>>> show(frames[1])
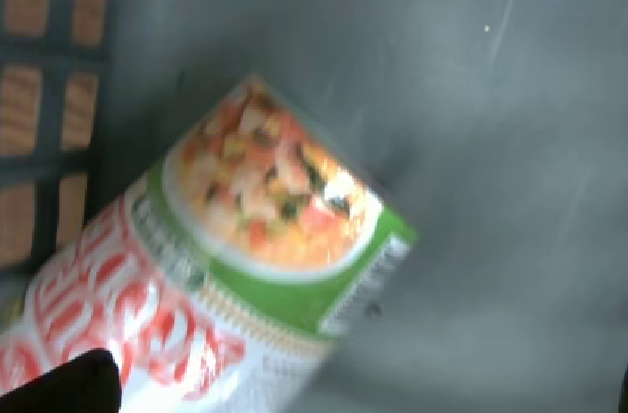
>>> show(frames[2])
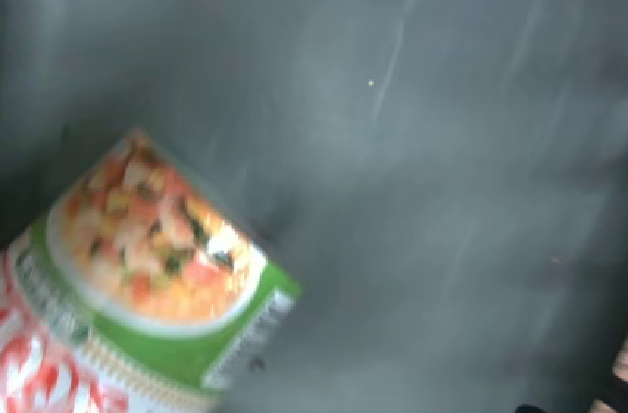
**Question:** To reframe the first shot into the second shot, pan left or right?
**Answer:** Right.

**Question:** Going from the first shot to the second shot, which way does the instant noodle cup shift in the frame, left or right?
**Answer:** Left.

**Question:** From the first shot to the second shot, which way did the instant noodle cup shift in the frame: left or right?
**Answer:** Left.

